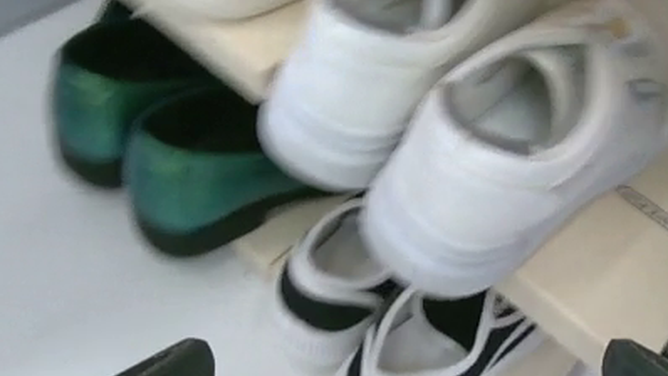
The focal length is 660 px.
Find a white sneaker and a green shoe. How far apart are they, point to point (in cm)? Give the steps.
White sneaker: pixel (407, 10), depth: about 28.5 cm
Green shoe: pixel (205, 187), depth: about 44.9 cm
Gap in the image plane: about 15.3 cm
Depth gap = 44.9 - 28.5 = 16.4 cm
Distance = sqrt(gap in the image plane^2 + depth gap^2) = sqrt(15.3^2 + 16.4^2) = 22.4 cm
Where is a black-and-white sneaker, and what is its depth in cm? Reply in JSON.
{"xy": [331, 291], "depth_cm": 42.2}
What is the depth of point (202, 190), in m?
0.450
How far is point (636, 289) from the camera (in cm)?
31.6
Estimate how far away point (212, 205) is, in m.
0.464
